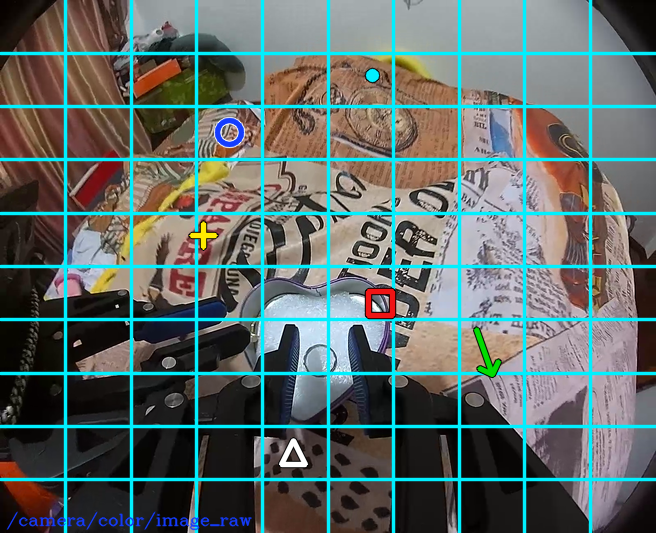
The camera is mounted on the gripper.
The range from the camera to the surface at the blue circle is 72.1 cm.
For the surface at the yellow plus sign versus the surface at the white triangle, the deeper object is the surface at the yellow plus sign.
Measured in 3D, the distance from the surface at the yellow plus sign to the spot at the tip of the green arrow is 26.6 cm.
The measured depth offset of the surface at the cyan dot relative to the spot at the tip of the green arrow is 24.4 cm.
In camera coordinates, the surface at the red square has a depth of 15.9 cm.
